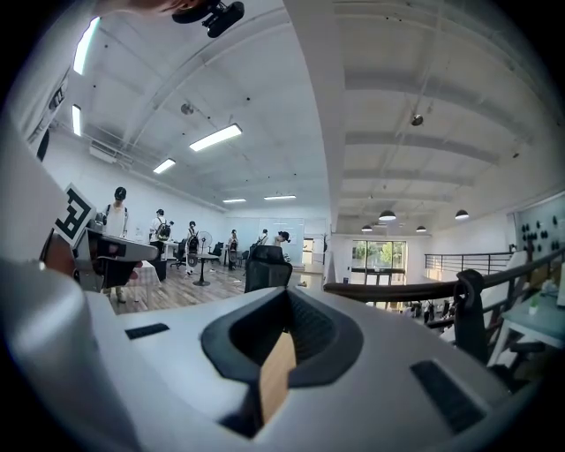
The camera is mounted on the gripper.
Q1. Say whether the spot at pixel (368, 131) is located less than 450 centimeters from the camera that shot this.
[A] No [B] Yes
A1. [B] Yes

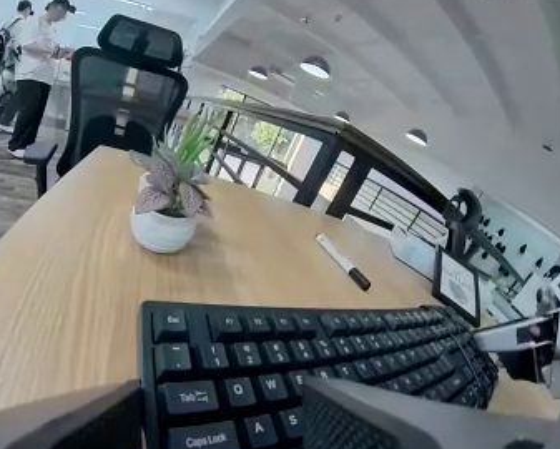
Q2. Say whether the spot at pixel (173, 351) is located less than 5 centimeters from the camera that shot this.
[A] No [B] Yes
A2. [A] No

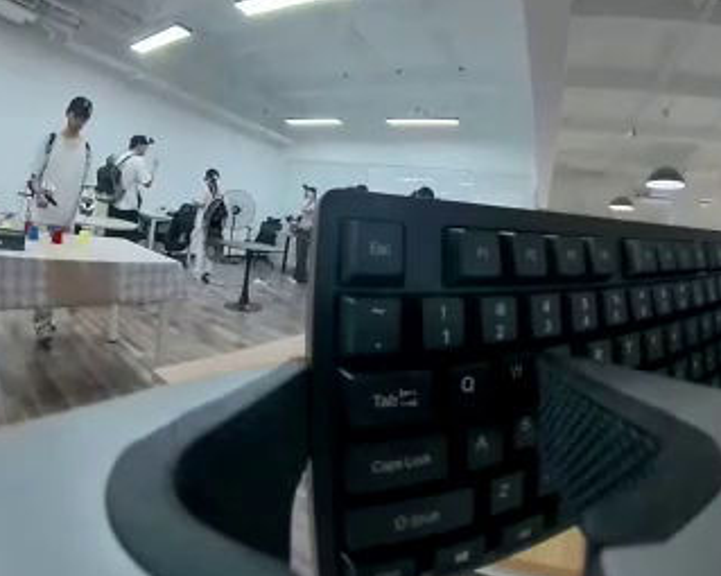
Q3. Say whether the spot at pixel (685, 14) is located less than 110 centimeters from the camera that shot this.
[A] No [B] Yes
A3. [A] No

